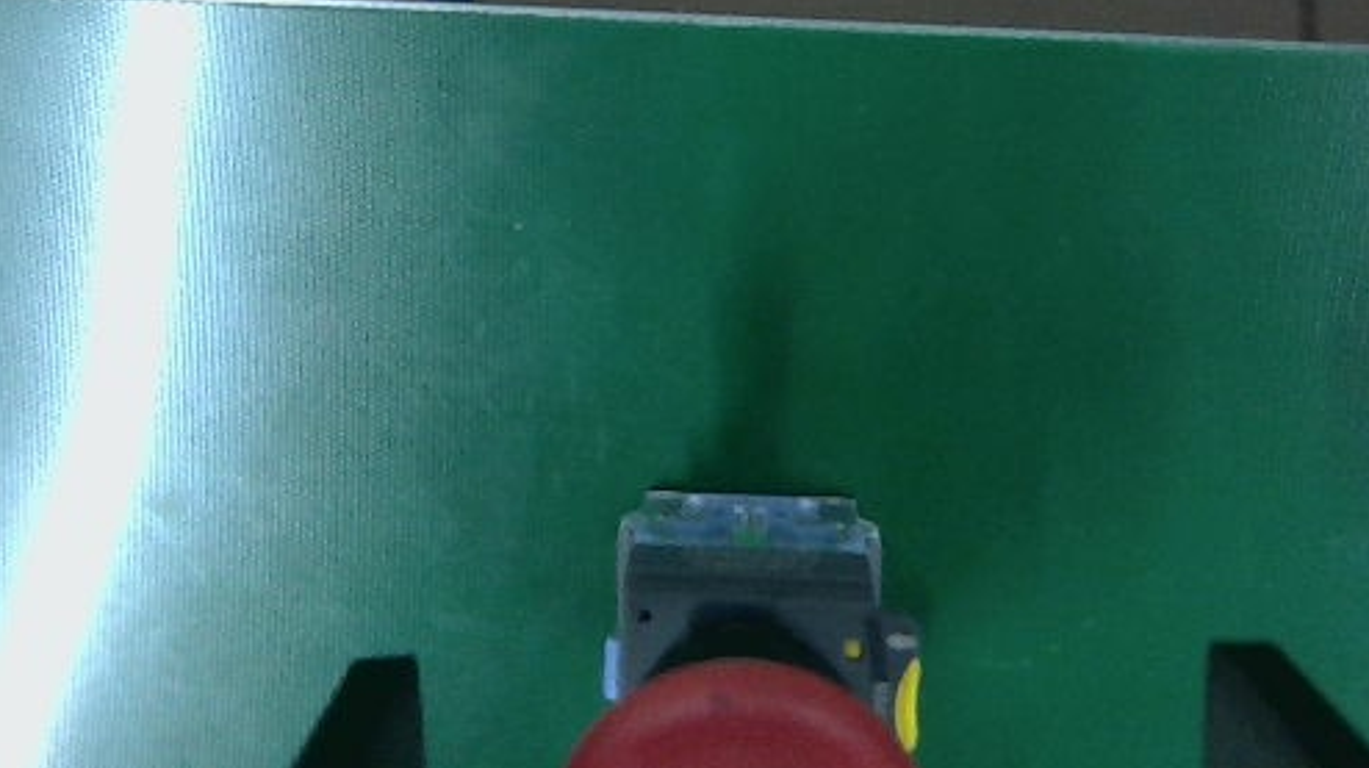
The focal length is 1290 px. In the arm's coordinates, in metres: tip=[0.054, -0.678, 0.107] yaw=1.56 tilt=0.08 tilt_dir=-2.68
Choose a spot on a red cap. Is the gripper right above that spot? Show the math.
Red cap: pixel (738, 766)
Spot straight below the gripper: (804, 675)
Gap right in the image ≈ -0.008 m
Gap up in the image ≈ -0.001 m
Image right, in the arm's axes = (cos(yaw), sin(yaw)) = (cos(1.56), sin(1.56)) = (0.011, 1.000)
Image up, in the arm's axes = (-sin(yaw), cos(yaw)) = (-1.000, 0.011)
Move = gap right * image right + gap up * image up = -0.008 * (0.011, 1.000) + (-0.001) * (-1.000, 0.011) = (0.001, -0.008) m
Target = tip + move = (0.054, -0.678) + (0.001, -0.008) = (0.055, -0.686) m
Length of the move = sqrt(0.001^2 + (-0.008)^2) = 0.008 m
Lined up (within 0.02 m)? 0.008 < 0.02, so yes
